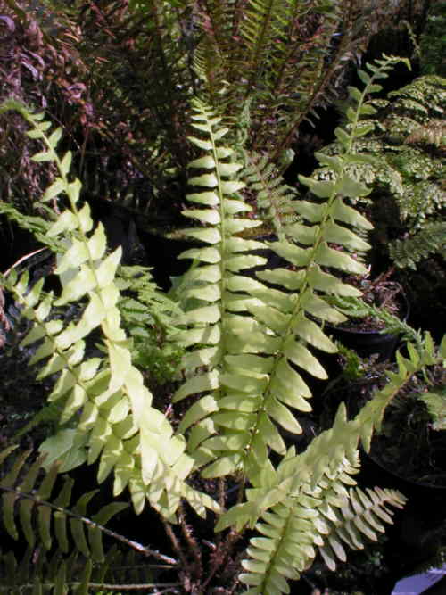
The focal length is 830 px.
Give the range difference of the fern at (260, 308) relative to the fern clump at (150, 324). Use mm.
-250 millimeters
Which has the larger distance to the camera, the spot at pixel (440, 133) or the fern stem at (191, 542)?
the spot at pixel (440, 133)
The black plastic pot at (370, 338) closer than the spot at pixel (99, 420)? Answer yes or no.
no
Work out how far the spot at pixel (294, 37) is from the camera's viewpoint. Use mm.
1208 millimeters
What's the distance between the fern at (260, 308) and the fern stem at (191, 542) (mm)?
269 millimeters
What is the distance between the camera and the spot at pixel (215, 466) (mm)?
808 millimeters
